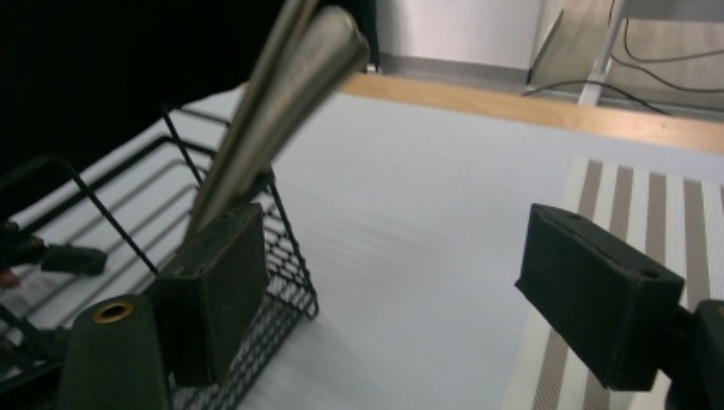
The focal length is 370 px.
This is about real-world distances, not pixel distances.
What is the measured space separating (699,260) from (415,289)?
18.8cm

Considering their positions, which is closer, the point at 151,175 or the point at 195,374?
the point at 195,374

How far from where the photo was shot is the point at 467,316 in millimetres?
239

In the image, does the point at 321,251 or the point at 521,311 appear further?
the point at 321,251

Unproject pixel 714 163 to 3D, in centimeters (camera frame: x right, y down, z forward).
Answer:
(29.5, -3.5, 30.8)

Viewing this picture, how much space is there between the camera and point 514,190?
1.032 feet

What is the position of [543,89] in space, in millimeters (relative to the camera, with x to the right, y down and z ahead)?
(796, -500, 1610)

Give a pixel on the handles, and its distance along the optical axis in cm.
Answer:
(272, 103), 13.6 cm

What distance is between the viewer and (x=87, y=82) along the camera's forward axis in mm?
1047

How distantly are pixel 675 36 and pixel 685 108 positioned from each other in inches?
25.84

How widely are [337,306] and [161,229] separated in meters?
0.195

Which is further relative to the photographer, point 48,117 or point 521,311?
point 48,117

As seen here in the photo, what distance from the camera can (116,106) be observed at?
113.5 centimetres

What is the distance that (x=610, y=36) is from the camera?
1.515 metres

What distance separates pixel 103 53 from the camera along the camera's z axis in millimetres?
1057

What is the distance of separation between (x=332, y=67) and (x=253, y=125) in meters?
0.038

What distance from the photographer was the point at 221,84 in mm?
1433

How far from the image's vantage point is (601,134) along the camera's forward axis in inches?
15.22
